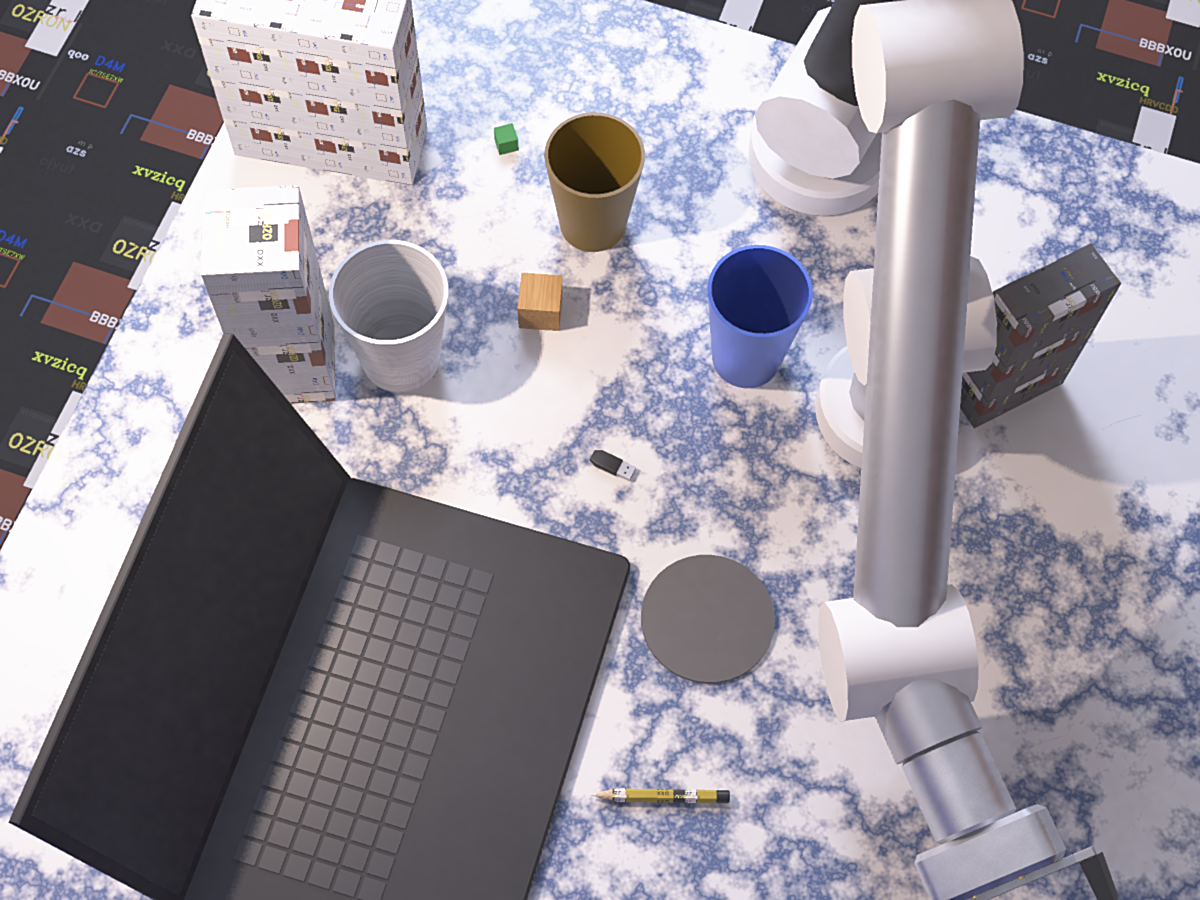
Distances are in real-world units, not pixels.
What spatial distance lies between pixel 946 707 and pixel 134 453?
0.671 m

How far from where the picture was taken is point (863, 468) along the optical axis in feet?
3.977

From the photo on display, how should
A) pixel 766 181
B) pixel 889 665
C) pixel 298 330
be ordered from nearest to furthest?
pixel 889 665 → pixel 298 330 → pixel 766 181

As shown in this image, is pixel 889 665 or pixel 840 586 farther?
pixel 840 586

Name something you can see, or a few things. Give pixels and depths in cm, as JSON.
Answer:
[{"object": "block", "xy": [540, 301], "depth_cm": 144.5}, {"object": "box", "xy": [1039, 332], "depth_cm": 130.8}]

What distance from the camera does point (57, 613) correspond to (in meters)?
1.365

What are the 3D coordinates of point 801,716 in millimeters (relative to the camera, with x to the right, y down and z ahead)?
(153, 202, 1343)

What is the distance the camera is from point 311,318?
1312 mm

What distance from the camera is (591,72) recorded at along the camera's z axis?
62.15 inches

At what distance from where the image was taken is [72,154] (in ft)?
8.184

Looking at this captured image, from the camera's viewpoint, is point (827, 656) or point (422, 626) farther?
point (422, 626)

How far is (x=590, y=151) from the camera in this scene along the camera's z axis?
4.829 ft

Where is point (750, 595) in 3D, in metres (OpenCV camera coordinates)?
(0.117, 0.113, 1.377)

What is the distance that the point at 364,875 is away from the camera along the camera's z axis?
127.7 centimetres

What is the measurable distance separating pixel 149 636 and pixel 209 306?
0.385 metres

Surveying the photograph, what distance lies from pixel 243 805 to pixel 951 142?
2.257 feet

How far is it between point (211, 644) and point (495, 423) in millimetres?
310

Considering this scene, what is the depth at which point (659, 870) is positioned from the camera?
129.4 cm
